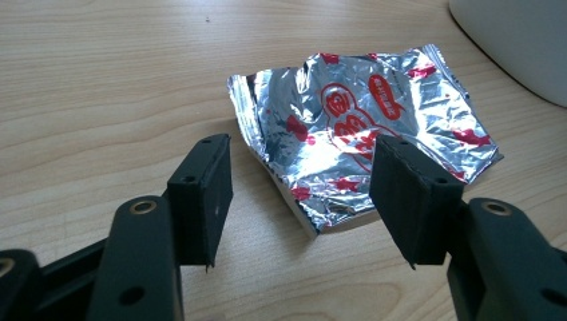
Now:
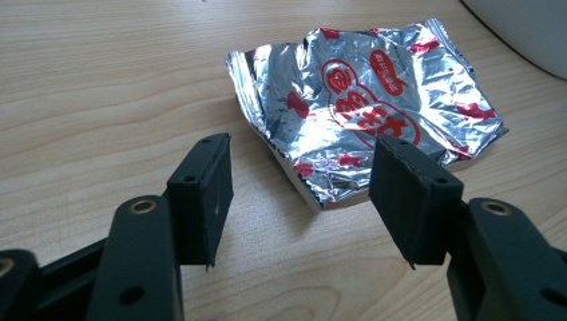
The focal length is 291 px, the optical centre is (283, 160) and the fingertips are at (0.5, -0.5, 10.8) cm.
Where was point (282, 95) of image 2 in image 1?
[282, 118]
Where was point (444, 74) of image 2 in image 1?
[441, 99]
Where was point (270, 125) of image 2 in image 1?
[269, 148]
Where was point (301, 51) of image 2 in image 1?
[301, 75]
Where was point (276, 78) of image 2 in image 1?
[276, 102]
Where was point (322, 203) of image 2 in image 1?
[319, 229]
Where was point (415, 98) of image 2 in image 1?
[412, 122]
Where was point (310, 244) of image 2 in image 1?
[306, 268]
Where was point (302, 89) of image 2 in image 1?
[302, 112]
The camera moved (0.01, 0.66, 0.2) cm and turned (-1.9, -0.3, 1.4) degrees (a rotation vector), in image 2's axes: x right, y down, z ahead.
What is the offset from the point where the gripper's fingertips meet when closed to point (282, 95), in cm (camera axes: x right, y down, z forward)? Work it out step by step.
Same point in image 1: (282, 118)
Lens distortion: small
With the camera's turn undone = (282, 118) rotated by (1.9, 0.3, -1.4) degrees = (282, 108)
Disparity in y = 108 - 95 = 13 px
Pixels from centre = 108 - 160 = -52 px
Depth = (focal length × move down - pixels from centre × move ahead) / disparity = (291 × 0.66 - (-52) × 0.2) / 13 = (192.06 - (-10.4)) / 13 = 202.46 / 13 = 15.6 cm
Right of the camera = (x - centre x) × depth / focal length = (282 - 283) × 15.6 / 291 = -0.1 cm
Down from the camera = (y - centre y) × depth / focal length = (95 - 160) × 15.6 / 291 = -3.5 cm
From the fingertips = (right, down, depth) - fingertips = (-0.1, -3.5, 15.6) - (0.5, -0.5, 10.8) = (-0.6, -3.0, 4.8) cm
Would closing now pinch that exact spot? no
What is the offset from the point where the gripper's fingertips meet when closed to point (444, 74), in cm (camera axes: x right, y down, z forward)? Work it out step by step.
Same point in image 1: (441, 99)
Lens distortion: small
With the camera's turn undone = (441, 99) rotated by (1.9, 0.3, -1.4) degrees = (443, 85)
Disparity in y = 85 - 74 = 11 px
Pixels from centre = 85 - 160 = -75 px
Depth = (focal length × move down - pixels from centre × move ahead) / disparity = (291 × 0.66 - (-75) × 0.2) / 11 = (192.06 - (-15)) / 11 = 207.06 / 11 = 18.8 cm
Right of the camera = (x - centre x) × depth / focal length = (444 - 283) × 18.8 / 291 = 10.4 cm
Down from the camera = (y - centre y) × depth / focal length = (74 - 160) × 18.8 / 291 = -5.6 cm
From the fingertips = (right, down, depth) - fingertips = (10.4, -5.6, 18.8) - (0.5, -0.5, 10.8) = (9.9, -5.1, 8.0) cm
Would closing now pinch that exact spot? no
